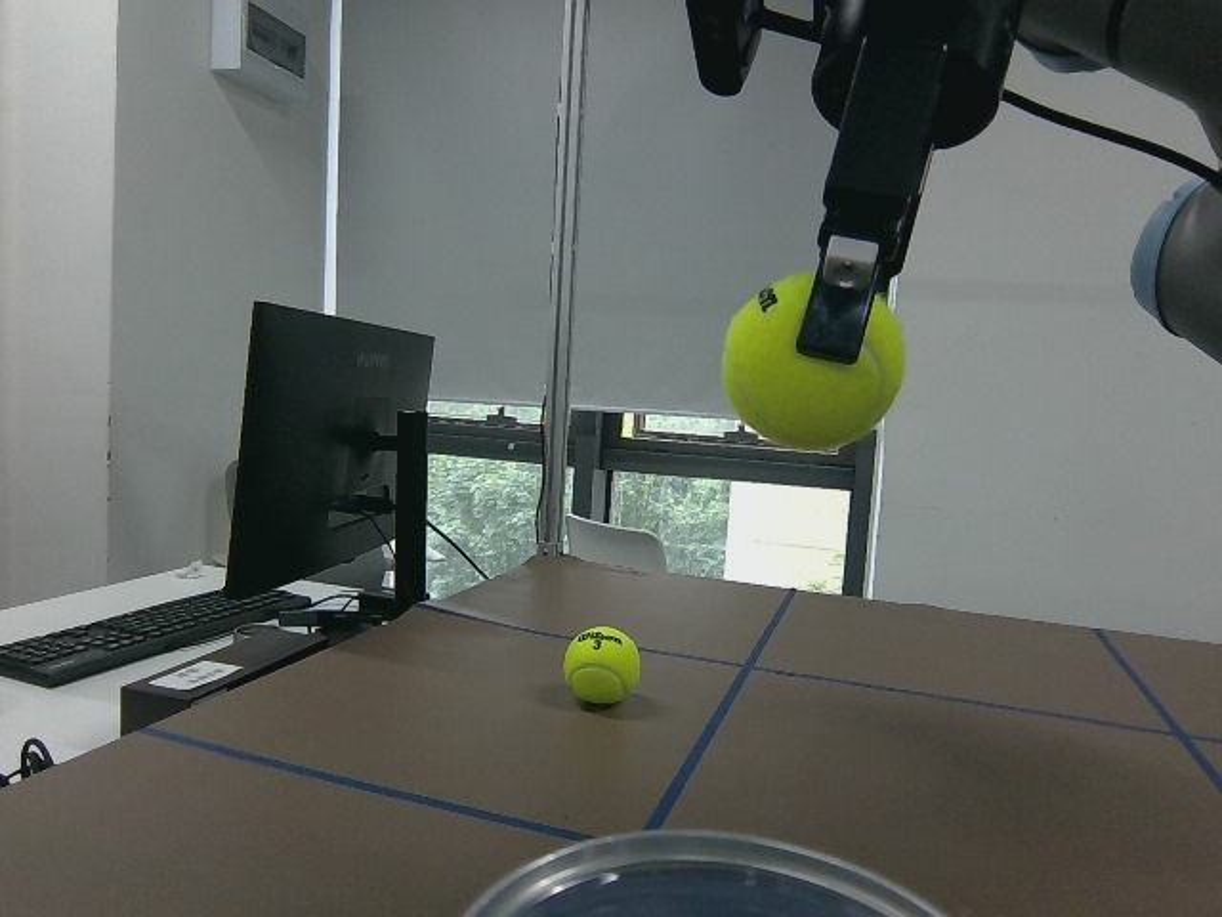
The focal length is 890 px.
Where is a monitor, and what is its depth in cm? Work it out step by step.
Position in the image: (333, 457)
Opposite edges: (326, 567), (350, 320)
Span in the image = sqrt((350 - 326)^2 + (567 - 320)^2) = 248 px
Real span ≈ 31.2 cm
Depth = focal length * real span / span in the image = 890 * 31.2 / 248 = 112.0 cm
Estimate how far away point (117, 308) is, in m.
2.129
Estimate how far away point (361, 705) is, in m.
0.752
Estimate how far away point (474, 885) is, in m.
0.503
